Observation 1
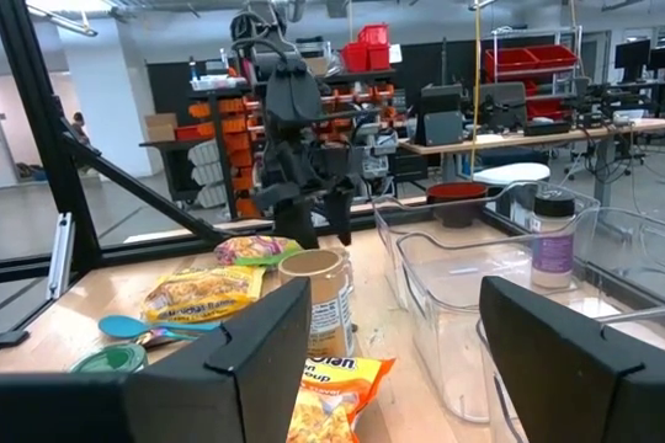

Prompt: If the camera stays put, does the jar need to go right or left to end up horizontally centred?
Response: left

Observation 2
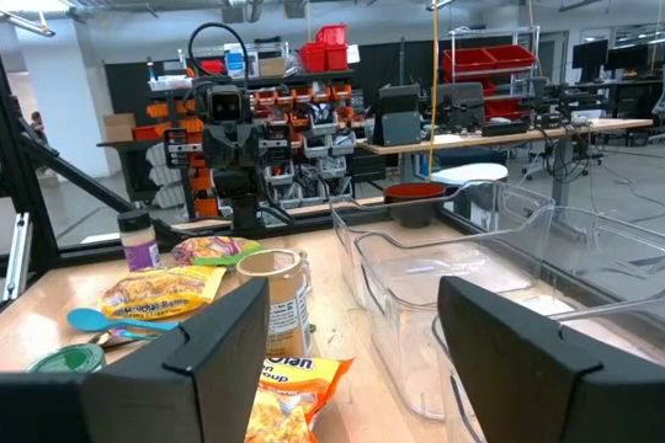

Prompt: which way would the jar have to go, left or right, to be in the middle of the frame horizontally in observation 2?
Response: right

